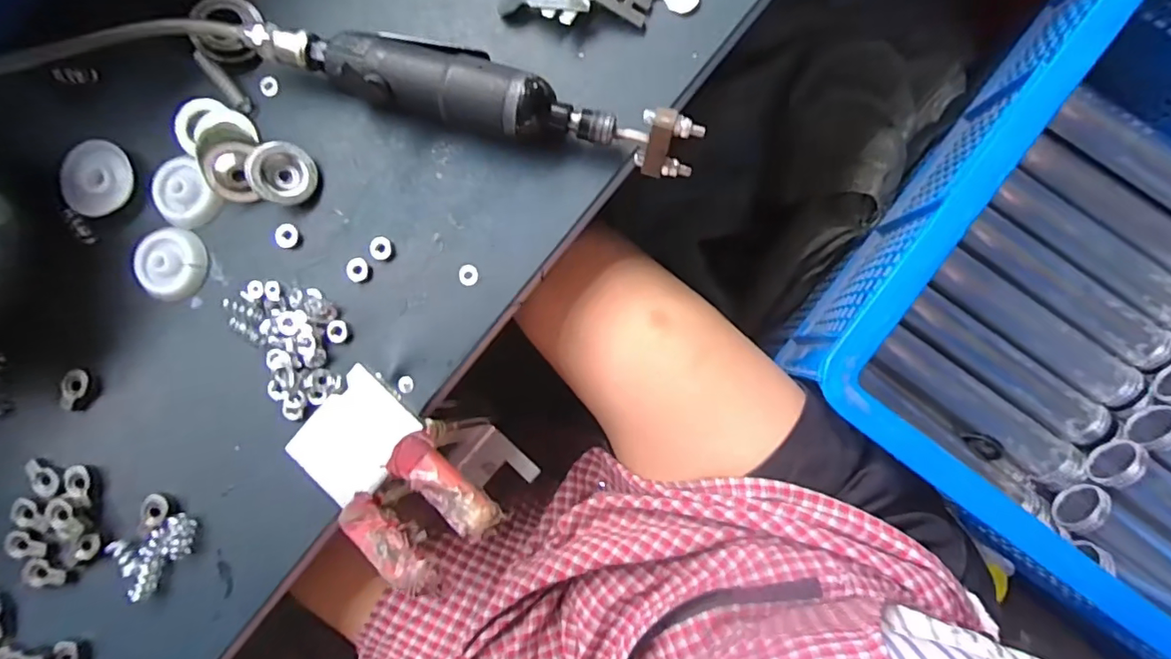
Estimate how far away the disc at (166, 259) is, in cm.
36.4
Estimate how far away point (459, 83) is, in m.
0.31
